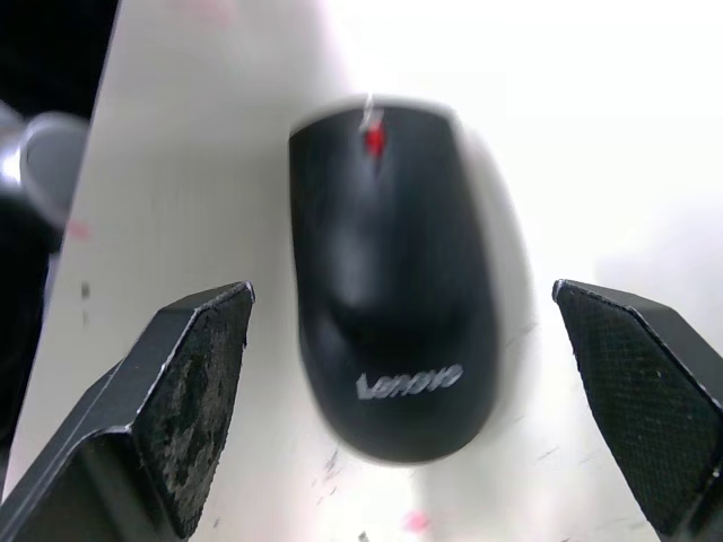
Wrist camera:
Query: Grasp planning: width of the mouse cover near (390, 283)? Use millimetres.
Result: Approximately 60 millimetres
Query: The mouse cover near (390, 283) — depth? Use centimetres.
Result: Approximately 12 centimetres
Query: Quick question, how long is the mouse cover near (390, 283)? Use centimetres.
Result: Approximately 11 centimetres
